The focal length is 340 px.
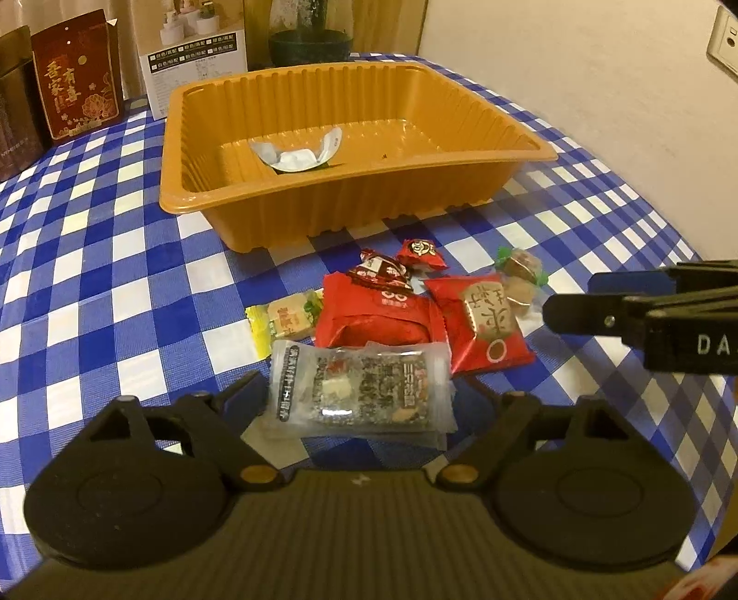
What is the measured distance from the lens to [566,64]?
14.05 inches

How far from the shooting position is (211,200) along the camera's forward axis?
14.1cm

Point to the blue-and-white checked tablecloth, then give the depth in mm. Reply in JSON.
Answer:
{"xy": [116, 277], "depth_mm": 186}

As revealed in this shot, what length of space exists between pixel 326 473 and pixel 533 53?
1.962ft

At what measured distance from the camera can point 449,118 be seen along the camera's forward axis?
302mm

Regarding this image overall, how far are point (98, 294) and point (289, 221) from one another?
0.14 metres

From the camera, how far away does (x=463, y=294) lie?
172 mm

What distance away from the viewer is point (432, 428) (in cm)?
13.0

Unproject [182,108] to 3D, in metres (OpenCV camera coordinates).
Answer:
(-0.137, -0.142, 0.212)

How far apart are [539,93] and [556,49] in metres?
0.08

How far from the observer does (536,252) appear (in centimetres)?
23.8

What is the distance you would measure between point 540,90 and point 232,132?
0.46 m

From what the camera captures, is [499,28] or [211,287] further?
[499,28]

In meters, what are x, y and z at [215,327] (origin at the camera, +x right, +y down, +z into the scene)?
(-0.079, 0.020, 0.175)

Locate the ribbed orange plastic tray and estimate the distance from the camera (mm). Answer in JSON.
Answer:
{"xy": [351, 139], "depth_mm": 313}

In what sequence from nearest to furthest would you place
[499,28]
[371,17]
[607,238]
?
1. [607,238]
2. [499,28]
3. [371,17]

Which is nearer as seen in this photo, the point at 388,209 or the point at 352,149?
the point at 388,209

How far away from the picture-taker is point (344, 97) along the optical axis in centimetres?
31.3

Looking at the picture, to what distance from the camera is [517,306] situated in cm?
19.3
